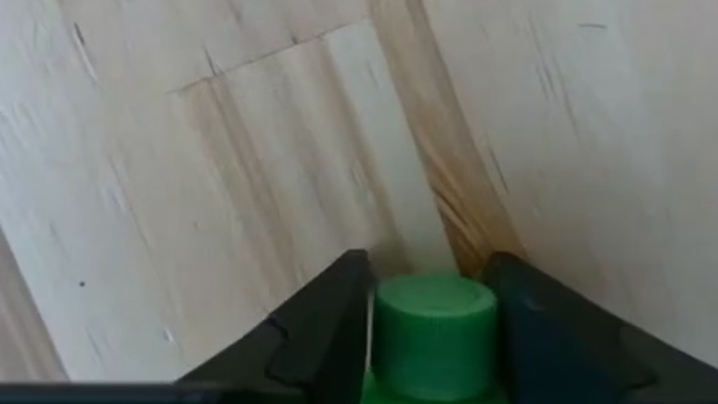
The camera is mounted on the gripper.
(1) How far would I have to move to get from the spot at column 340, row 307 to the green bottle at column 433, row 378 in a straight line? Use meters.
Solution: roughly 0.020 m
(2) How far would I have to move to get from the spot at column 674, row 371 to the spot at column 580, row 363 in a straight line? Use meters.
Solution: roughly 0.010 m
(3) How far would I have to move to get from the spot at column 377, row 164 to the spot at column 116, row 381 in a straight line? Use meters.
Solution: roughly 0.071 m
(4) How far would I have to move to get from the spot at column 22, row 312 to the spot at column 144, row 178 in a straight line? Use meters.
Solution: roughly 0.039 m
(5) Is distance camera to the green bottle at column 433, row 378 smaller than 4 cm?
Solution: no
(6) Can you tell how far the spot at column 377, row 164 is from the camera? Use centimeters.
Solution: roughly 9.7 cm
